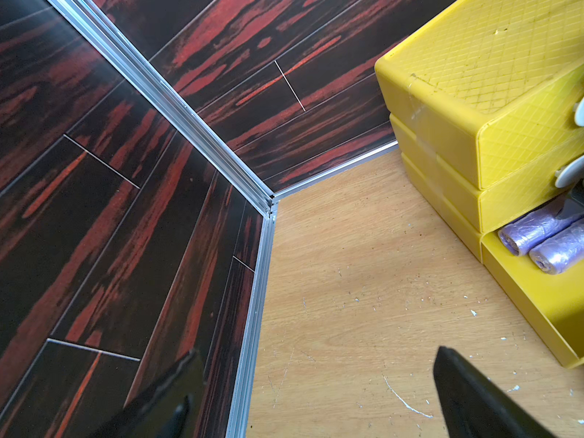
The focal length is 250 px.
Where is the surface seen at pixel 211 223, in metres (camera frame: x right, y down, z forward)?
(-0.171, 0.010, 0.554)

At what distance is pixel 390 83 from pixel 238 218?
0.449m

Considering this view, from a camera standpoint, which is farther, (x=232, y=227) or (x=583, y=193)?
(x=232, y=227)

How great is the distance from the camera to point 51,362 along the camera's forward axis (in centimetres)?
30.2

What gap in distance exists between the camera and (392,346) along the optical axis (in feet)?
1.087

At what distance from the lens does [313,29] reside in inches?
16.10

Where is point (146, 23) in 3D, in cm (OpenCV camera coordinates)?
(-23.8, -30.3, 43.5)

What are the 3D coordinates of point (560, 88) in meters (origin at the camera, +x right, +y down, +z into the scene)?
(0.199, -0.091, 0.164)

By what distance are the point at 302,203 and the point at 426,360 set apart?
0.395 meters

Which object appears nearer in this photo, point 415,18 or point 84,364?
point 84,364

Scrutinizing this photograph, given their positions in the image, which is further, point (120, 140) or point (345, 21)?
point (120, 140)

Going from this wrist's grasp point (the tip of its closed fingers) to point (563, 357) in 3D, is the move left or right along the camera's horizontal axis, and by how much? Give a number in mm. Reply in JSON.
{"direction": "right", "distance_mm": 256}

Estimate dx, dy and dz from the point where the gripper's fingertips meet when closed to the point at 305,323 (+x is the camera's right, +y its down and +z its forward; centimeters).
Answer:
(1.6, 12.2, 33.5)

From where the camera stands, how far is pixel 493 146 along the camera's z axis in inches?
7.30

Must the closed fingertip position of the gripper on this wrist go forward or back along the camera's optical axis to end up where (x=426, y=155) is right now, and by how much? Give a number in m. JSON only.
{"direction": "forward", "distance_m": 0.204}

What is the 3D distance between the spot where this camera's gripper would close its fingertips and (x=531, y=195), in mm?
288

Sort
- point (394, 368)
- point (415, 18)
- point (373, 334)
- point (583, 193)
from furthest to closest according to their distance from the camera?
point (415, 18) → point (373, 334) → point (394, 368) → point (583, 193)

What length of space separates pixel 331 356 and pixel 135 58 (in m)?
0.584

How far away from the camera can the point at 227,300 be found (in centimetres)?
53.2

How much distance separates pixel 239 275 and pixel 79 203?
308mm

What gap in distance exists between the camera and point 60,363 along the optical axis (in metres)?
0.308

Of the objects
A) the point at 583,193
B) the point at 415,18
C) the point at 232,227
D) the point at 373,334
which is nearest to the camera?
the point at 583,193

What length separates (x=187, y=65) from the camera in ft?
1.565

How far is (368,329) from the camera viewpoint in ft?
1.186

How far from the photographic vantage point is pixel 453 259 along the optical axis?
343 mm

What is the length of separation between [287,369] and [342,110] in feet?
1.545

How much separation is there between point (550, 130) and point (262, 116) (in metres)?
0.468
